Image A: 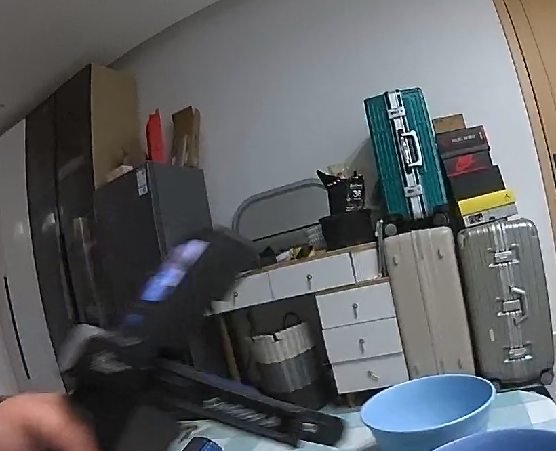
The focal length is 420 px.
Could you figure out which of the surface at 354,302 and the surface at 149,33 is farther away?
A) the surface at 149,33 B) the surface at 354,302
A
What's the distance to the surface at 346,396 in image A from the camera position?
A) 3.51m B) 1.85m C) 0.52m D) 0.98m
B
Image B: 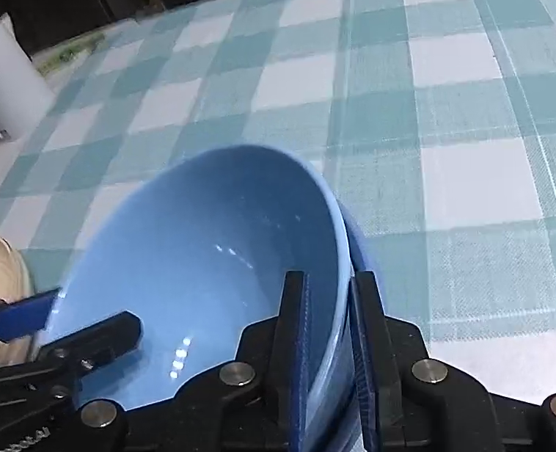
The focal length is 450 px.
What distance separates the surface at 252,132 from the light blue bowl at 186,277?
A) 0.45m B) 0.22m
B
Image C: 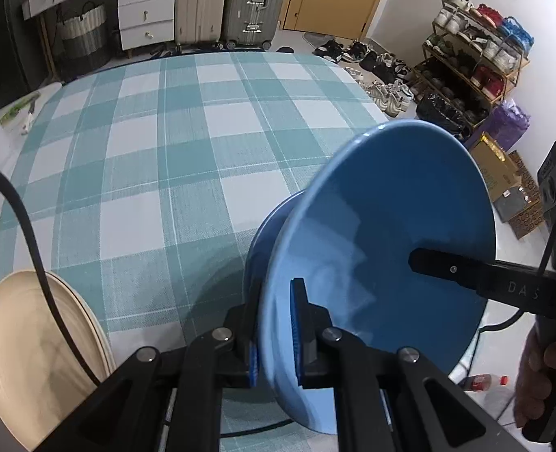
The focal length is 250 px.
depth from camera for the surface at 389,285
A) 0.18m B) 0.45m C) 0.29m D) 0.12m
A
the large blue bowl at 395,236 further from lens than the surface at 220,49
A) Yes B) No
B
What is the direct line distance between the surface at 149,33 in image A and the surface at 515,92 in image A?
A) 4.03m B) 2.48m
B
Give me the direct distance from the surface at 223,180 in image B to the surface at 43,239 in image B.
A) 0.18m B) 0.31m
B
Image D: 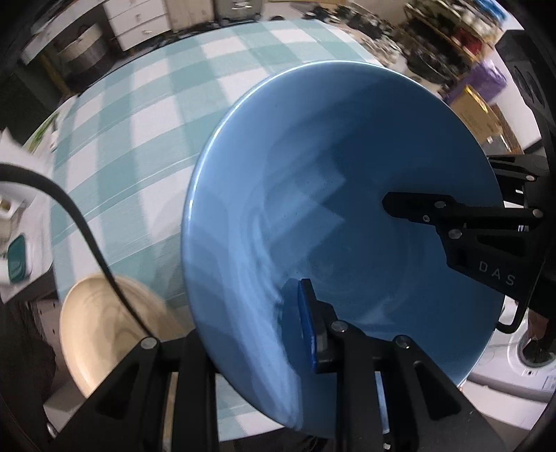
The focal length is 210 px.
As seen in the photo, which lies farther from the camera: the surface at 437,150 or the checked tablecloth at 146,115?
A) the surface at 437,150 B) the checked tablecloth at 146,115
B
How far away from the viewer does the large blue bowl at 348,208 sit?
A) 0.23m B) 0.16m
B
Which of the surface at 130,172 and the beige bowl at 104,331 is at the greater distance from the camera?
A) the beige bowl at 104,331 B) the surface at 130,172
B
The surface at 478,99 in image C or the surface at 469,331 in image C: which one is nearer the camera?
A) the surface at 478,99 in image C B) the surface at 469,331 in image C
B
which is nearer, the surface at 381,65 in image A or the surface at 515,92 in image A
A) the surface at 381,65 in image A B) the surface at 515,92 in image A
B
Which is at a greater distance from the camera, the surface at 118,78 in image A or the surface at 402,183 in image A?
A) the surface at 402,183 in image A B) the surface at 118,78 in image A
B
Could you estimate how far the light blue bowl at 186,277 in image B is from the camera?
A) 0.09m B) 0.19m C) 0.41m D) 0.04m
B
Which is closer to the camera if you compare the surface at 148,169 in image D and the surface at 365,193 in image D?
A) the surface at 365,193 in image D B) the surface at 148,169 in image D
A
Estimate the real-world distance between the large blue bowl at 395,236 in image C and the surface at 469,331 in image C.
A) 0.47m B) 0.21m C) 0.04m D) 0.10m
D
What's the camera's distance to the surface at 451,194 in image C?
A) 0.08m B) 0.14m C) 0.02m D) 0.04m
B
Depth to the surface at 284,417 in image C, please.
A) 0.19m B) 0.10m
A
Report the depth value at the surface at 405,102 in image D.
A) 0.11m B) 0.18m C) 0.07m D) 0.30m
A
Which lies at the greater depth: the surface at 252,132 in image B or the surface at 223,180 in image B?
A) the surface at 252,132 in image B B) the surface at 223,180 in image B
A
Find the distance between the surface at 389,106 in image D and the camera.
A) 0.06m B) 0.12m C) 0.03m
B
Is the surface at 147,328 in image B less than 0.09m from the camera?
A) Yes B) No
B
